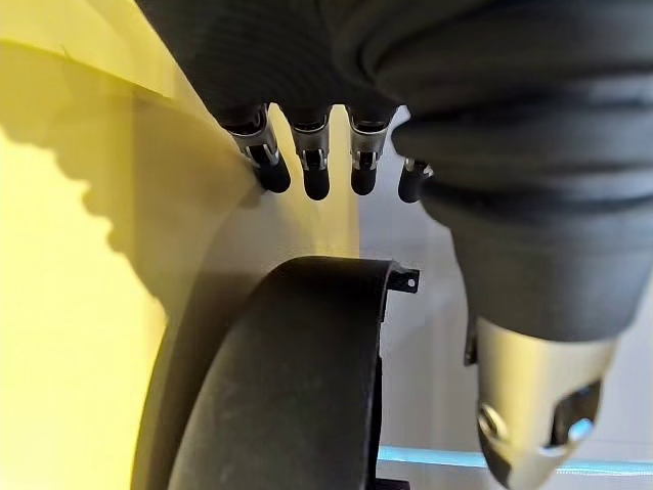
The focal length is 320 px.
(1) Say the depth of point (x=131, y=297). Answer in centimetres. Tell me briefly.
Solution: 9.0 cm from the camera.
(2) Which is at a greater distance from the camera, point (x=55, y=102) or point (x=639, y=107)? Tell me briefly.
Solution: Probably point (x=55, y=102).
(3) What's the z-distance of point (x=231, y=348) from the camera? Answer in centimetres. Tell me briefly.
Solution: Roughly 10.2 cm from the viewpoint.
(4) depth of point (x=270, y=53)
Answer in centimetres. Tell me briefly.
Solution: Point (x=270, y=53) sits about 7.3 cm away.
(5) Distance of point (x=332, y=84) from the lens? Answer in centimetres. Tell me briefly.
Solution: Maybe 8.1 cm.
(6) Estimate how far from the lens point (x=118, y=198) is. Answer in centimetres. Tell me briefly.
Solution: 8.7 cm.
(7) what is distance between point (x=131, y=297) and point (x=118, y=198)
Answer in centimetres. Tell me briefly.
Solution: 2.7 cm
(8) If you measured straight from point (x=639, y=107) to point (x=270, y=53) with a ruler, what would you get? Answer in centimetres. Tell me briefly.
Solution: Around 6.6 cm.
